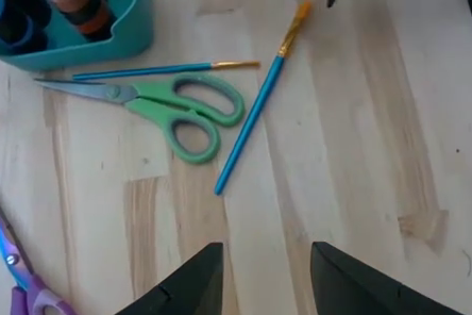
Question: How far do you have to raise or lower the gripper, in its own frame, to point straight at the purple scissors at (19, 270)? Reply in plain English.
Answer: In the gripper's own frame, the vertical correction needed to align with the purple scissors at (19, 270) is 10.4 centimetres down.

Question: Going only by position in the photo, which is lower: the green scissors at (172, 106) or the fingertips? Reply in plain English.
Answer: In the photo, the fingertips appear lower than the green scissors at (172, 106).

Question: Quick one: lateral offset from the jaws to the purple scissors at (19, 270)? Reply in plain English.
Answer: The lateral shift required before the jaws line up with the purple scissors at (19, 270) is 19.5 centimetres to the left.

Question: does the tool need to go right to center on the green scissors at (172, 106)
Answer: no

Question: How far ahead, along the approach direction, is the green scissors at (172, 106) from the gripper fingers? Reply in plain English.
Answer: Along the gripper's pointing direction, the green scissors at (172, 106) lies ahead of the fingertips by 21.0 centimetres.

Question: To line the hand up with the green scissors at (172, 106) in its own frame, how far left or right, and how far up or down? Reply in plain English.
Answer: The alignment correction needed for the green scissors at (172, 106) in the gripper's own frame is 6.7 centimetres to the left and 2.5 centimetres up.

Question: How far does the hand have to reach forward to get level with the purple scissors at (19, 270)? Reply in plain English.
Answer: The gripper's remaining advance to be level with the purple scissors at (19, 270) is 15.2 centimetres.

